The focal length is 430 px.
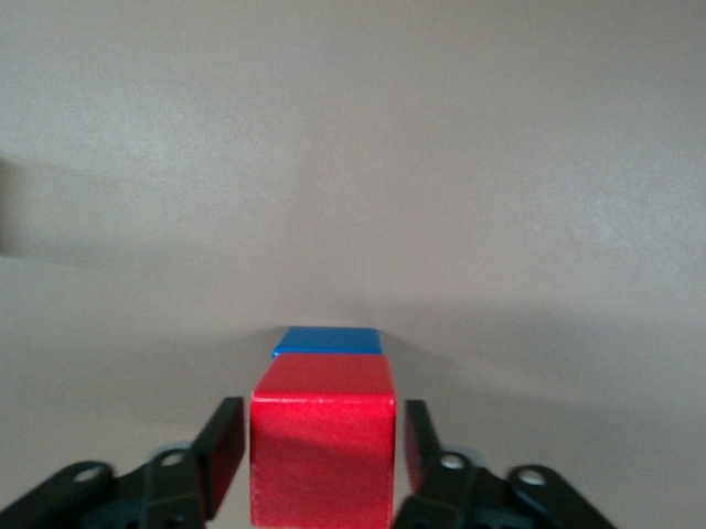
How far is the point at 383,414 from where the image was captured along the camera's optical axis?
0.445 ft

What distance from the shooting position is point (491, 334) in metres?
0.23

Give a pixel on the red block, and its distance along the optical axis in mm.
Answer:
(322, 453), 136 mm

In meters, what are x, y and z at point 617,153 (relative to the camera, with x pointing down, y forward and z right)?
(-0.061, 0.228, 0.141)

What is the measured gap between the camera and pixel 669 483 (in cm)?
23.9

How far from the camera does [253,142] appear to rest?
22.9 cm

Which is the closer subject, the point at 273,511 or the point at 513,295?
the point at 273,511

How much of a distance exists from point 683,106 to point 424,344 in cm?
18.9

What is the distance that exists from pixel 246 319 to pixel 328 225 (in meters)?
0.07

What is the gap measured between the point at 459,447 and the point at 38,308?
24.8 centimetres

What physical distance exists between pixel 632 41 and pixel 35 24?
31.7 cm

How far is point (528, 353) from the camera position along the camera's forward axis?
23.5 cm

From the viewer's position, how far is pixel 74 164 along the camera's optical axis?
23.0 centimetres

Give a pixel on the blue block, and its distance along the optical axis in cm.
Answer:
(329, 339), 20.9 cm

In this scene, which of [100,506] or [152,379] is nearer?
[100,506]

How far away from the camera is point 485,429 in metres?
0.24

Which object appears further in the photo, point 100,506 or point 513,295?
point 513,295

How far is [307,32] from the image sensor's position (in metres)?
0.23

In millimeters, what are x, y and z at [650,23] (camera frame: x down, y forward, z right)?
(-128, 224, 155)
